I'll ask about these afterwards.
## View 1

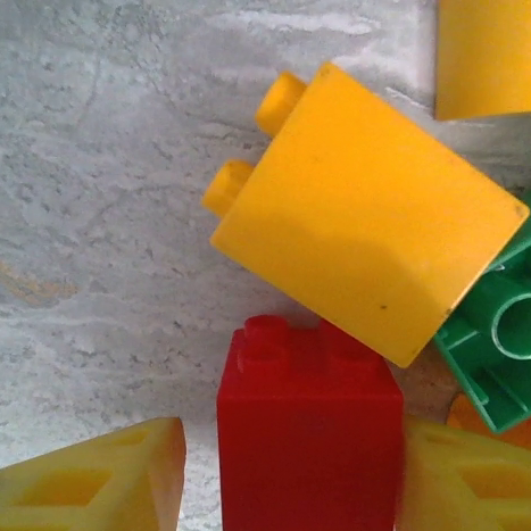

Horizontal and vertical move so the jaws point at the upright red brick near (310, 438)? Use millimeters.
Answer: right: 5; up: 13
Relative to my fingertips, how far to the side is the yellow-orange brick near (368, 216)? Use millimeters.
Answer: right: 12
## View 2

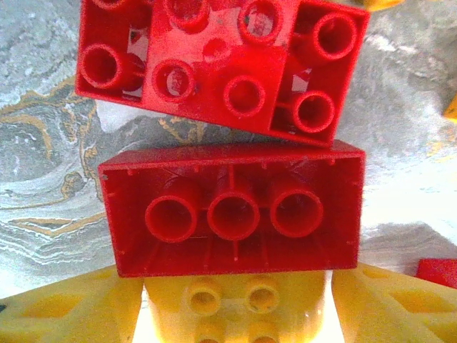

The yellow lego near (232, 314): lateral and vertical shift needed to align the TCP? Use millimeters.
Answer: left: 1; down: 3
